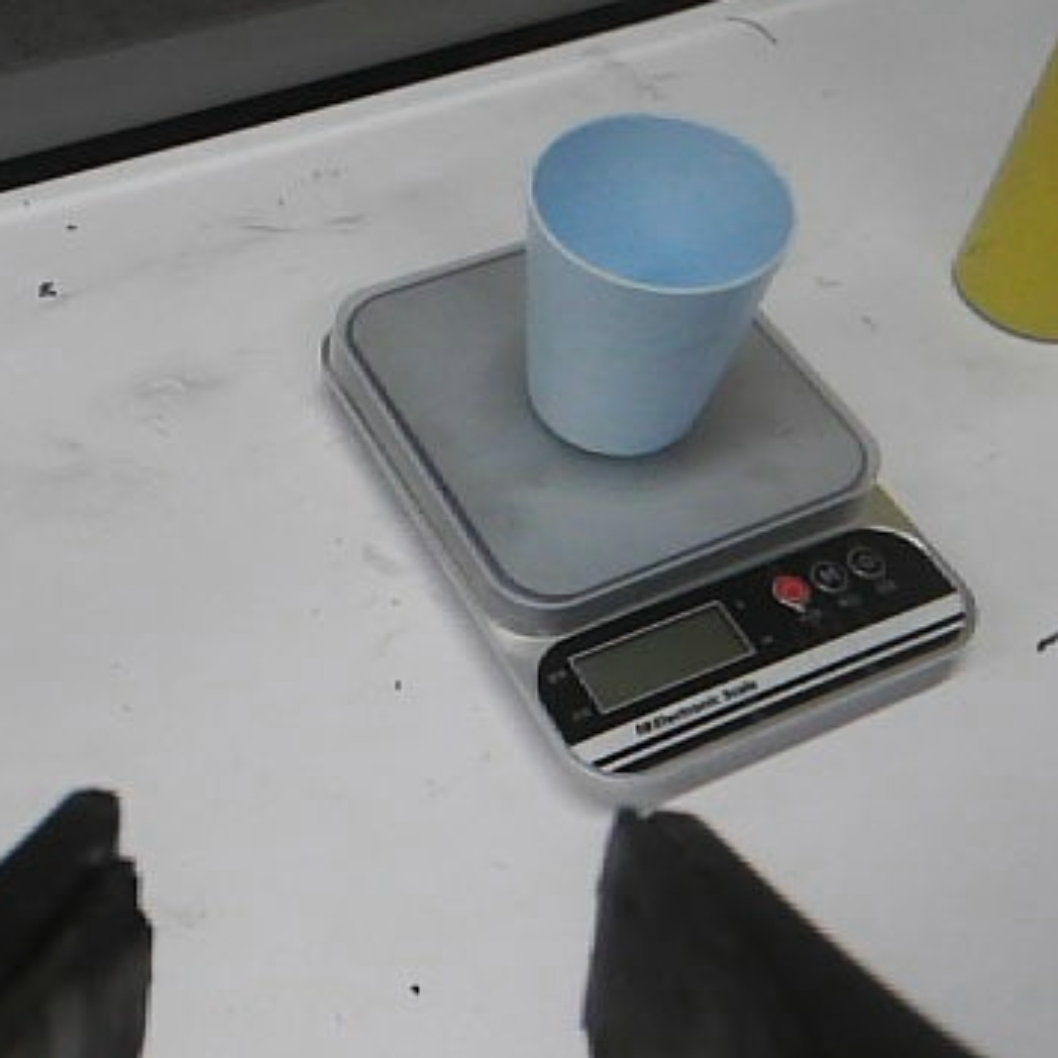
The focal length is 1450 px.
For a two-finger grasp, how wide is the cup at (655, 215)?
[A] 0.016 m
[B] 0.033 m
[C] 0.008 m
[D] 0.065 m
[D]
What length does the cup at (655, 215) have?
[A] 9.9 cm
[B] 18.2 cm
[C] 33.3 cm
[A]
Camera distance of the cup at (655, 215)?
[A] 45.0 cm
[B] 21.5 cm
[A]
